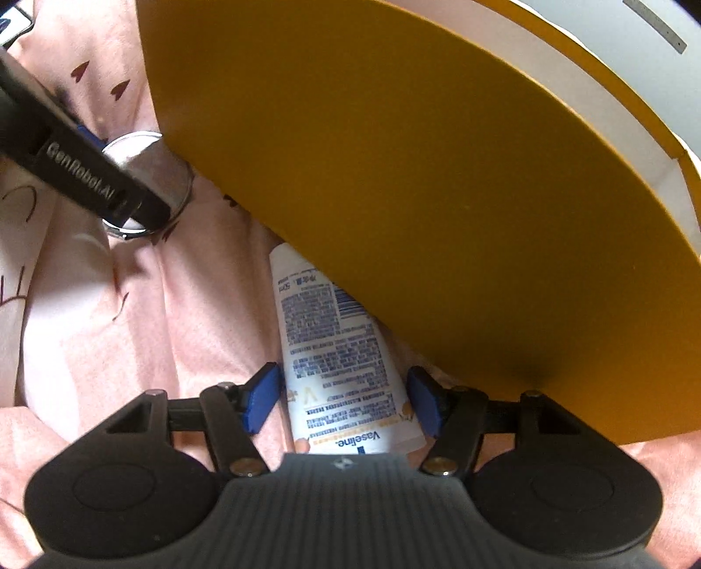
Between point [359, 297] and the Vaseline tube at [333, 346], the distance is 2.4 centimetres.
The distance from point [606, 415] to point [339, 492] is 10.4 centimetres.
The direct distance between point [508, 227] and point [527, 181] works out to 1.4 centimetres.
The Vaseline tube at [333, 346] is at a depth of 14.2 centimetres.
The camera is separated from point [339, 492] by 4.9 centimetres.
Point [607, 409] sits 8.5 centimetres from the camera.
